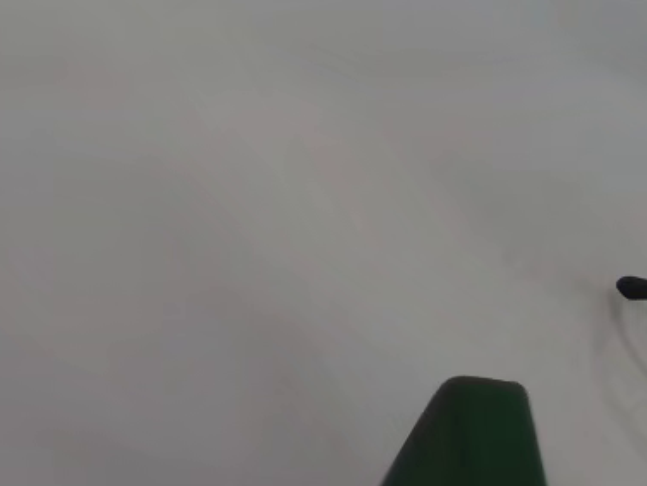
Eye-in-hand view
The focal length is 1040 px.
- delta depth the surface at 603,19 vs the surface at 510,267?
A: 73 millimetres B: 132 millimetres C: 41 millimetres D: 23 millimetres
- B
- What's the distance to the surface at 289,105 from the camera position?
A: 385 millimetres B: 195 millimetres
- A
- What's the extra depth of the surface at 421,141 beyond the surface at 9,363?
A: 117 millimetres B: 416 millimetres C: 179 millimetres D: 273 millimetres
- A
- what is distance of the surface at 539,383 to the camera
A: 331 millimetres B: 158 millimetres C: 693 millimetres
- A
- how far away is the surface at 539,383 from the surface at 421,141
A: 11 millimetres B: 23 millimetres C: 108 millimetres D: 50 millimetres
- C
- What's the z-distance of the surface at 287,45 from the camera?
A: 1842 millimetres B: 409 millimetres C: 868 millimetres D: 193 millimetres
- B
